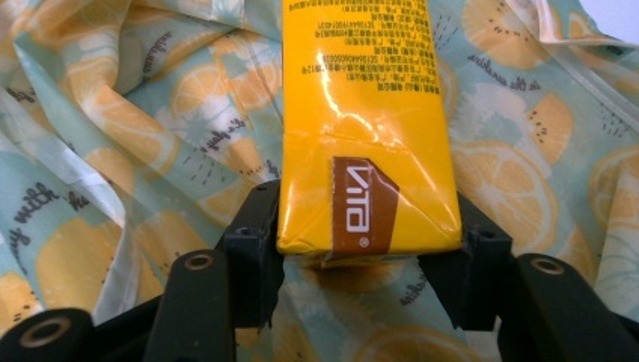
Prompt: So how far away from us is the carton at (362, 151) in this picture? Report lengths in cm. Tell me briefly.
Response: Looks like 7.4 cm.

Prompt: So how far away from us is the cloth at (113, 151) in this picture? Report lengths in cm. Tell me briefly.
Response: Looks like 9.6 cm.

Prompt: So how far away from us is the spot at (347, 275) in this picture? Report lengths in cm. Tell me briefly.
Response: Looks like 11.9 cm.

